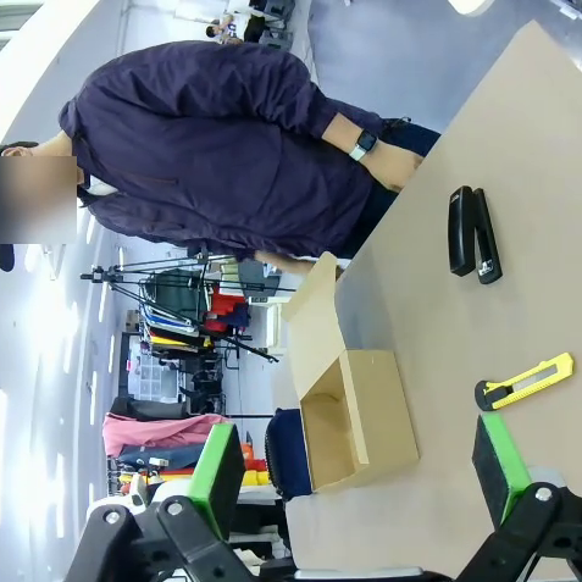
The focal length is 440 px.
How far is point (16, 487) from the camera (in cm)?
283.2
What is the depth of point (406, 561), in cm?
61.4
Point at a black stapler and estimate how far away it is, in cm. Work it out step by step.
Position in the image: (467, 210)
Edge pixels: (458, 190), (476, 268)
Size in the image = √((476 − 458)² + (268 − 190)²) = 80 px
Physical size ≈ 9.9 cm
Distance = focal length × physical size ÷ size in the image = 440 × 9.9 ÷ 80 = 54.5 cm
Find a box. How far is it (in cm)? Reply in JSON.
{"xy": [359, 438], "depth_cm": 60.4}
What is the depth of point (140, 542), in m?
0.085
